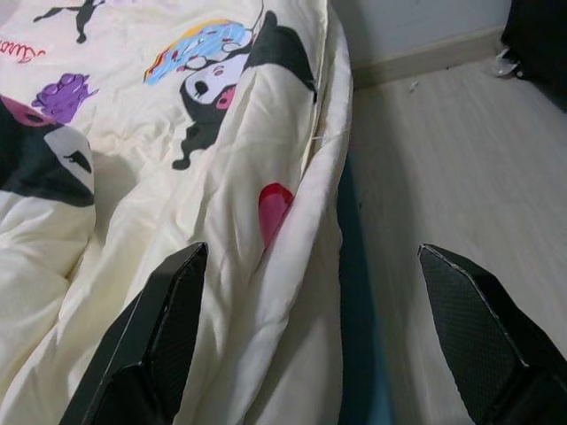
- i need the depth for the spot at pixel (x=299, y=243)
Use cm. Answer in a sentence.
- It's 25.6 centimeters away.
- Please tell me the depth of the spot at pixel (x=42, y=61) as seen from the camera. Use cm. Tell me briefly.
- 62.4 centimeters or so.
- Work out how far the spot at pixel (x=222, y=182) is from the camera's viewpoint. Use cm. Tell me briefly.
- About 23.9 centimeters from the camera.
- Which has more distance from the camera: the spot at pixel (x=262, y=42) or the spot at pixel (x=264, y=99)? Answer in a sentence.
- I'd go with the spot at pixel (x=262, y=42).
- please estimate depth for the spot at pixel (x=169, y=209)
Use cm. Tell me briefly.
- Looks like 25.0 centimeters.
